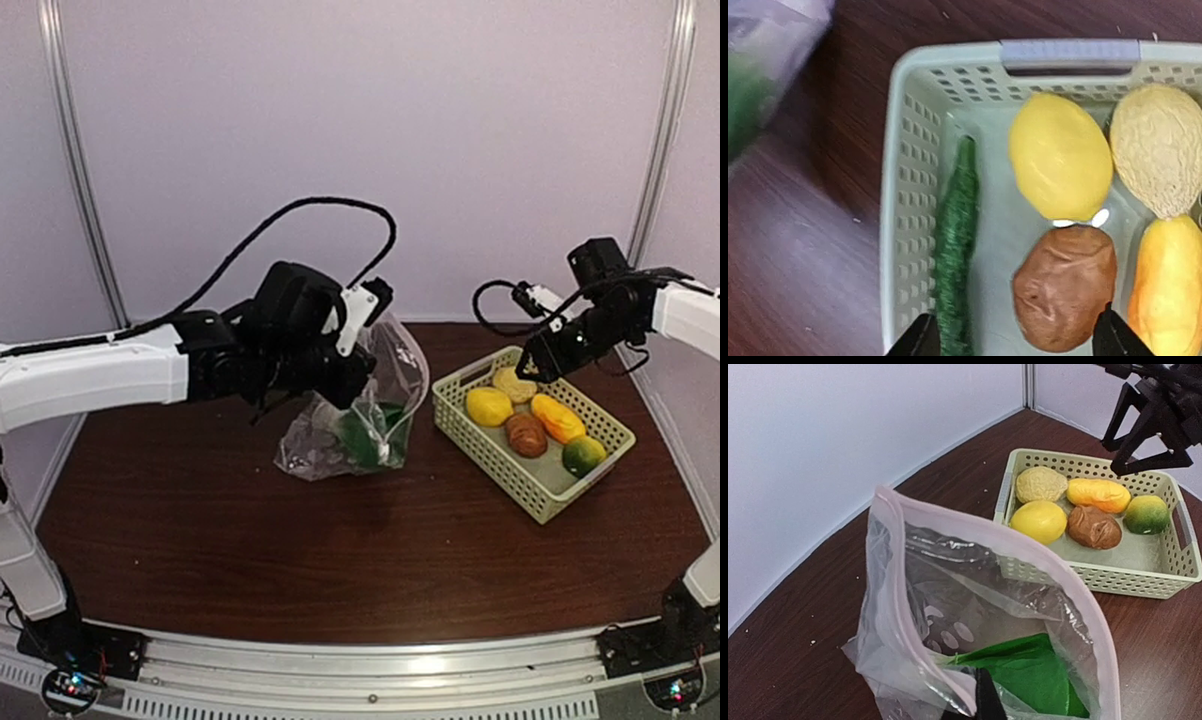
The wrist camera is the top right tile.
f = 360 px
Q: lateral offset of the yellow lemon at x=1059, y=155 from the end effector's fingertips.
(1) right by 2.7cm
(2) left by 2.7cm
(1) right by 2.7cm
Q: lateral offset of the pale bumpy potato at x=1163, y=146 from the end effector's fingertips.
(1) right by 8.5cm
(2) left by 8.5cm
(1) right by 8.5cm
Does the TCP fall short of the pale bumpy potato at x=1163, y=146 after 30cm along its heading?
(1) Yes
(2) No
(2) No
